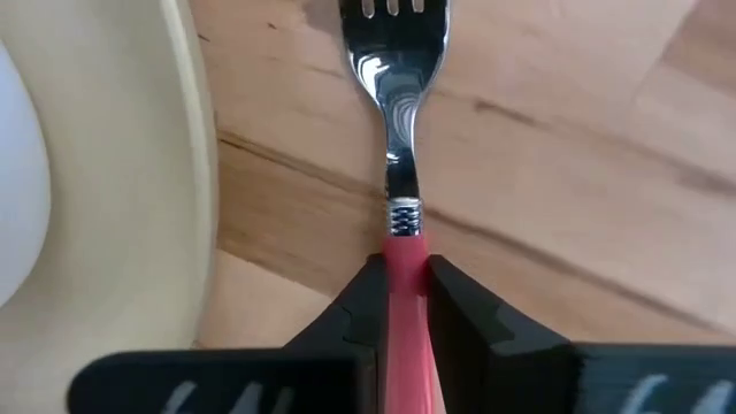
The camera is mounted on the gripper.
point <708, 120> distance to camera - 10.1cm
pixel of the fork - <397, 115>
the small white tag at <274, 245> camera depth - Not in frame
